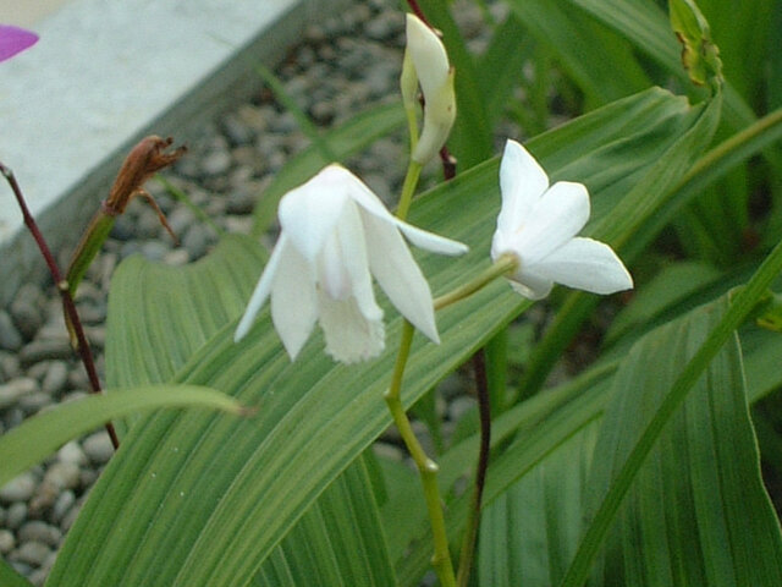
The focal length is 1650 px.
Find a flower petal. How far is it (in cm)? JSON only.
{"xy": [400, 275], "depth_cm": 28.6}
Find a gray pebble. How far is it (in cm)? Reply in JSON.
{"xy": [45, 350], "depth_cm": 79.9}
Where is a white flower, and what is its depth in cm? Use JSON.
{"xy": [342, 269], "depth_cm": 28.0}
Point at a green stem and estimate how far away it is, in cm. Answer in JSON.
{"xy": [478, 281], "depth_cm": 30.3}
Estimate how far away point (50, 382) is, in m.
0.783
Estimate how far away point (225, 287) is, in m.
0.498
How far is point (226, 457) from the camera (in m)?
0.360
